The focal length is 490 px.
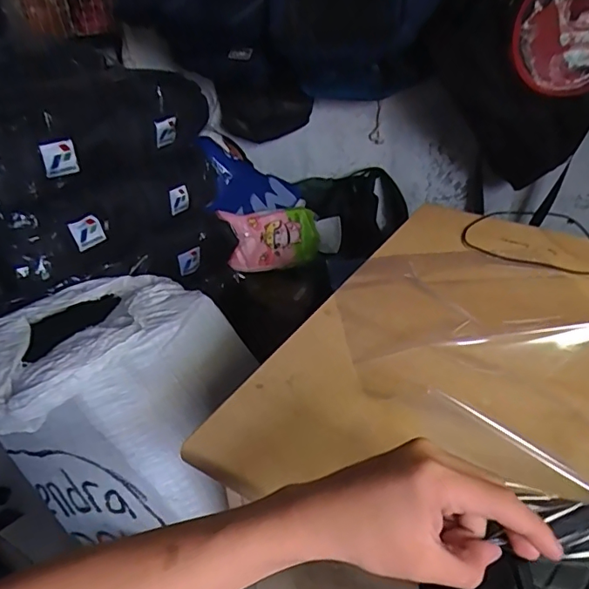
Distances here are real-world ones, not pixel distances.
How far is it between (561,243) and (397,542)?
0.558m

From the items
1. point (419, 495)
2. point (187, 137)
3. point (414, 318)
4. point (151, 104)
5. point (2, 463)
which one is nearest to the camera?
point (419, 495)

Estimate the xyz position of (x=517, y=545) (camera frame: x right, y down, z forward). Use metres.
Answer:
(0.131, 0.148, 0.288)

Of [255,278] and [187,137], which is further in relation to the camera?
[255,278]

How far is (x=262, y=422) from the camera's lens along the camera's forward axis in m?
0.435

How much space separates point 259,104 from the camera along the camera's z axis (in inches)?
55.40

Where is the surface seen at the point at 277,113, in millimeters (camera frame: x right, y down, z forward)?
(-49, -523, 1418)

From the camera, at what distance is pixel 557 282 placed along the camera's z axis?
601mm

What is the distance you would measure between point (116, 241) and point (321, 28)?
625mm

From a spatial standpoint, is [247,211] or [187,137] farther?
[247,211]

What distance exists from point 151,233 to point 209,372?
44.7cm

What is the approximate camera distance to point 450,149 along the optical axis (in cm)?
122.4

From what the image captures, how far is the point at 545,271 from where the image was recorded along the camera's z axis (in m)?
0.626

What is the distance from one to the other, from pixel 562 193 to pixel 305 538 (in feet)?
3.658

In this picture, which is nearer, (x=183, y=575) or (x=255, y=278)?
(x=183, y=575)

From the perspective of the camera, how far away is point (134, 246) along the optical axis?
1041 mm

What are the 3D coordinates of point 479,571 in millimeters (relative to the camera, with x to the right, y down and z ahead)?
(104, 155, 275)

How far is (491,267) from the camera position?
2.102ft

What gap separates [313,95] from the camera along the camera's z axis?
1262 mm

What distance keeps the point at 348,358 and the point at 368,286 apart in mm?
142

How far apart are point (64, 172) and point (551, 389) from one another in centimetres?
81.7

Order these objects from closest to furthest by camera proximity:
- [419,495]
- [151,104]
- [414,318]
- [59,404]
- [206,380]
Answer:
[419,495] < [414,318] < [59,404] < [206,380] < [151,104]

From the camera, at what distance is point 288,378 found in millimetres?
483
